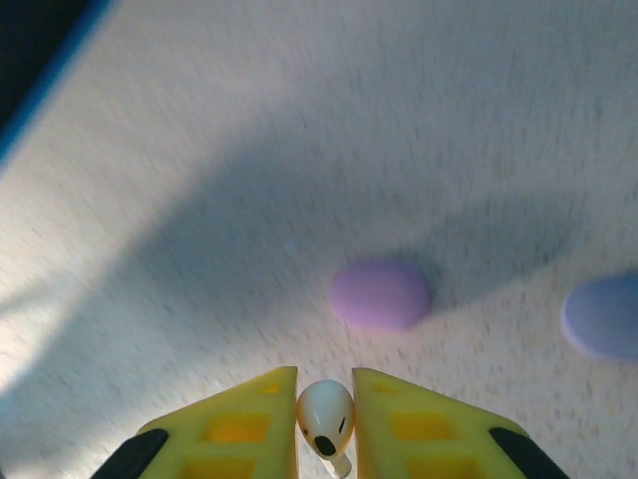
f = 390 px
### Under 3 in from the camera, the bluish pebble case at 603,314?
no

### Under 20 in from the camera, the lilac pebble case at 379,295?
yes

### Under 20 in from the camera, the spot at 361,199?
yes

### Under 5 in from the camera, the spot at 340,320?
no

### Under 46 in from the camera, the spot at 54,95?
yes

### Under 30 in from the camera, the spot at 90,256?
yes

